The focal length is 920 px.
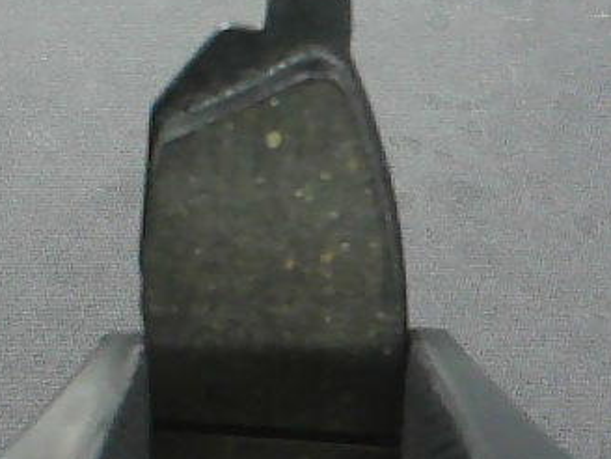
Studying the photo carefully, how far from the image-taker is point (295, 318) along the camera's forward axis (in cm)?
12.2

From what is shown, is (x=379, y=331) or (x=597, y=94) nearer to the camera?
(x=379, y=331)

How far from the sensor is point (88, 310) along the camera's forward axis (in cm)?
38.9

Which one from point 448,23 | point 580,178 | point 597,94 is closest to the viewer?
point 580,178

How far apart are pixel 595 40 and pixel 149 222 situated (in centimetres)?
46.4

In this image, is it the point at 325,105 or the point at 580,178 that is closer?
the point at 325,105

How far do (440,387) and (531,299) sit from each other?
299mm

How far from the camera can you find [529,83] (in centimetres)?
50.3

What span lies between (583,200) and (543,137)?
4.7cm

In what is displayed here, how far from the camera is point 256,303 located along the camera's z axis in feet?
0.398

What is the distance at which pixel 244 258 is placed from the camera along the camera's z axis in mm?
120

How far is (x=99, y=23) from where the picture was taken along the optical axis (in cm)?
53.9

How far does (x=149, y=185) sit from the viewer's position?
0.391 feet

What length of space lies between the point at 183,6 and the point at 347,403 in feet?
1.520

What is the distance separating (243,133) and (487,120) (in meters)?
0.377

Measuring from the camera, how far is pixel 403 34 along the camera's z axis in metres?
0.534

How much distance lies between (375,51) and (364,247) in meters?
0.416

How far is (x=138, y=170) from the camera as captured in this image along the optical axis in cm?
44.9

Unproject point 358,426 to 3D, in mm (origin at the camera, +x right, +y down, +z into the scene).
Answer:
(7, 26, 125)

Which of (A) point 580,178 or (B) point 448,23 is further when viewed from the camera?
(B) point 448,23

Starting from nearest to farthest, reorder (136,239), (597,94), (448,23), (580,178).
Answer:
1. (136,239)
2. (580,178)
3. (597,94)
4. (448,23)

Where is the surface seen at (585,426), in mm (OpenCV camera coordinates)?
(104, 73, 357)

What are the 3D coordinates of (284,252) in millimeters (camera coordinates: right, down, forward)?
(-3, 3, 120)
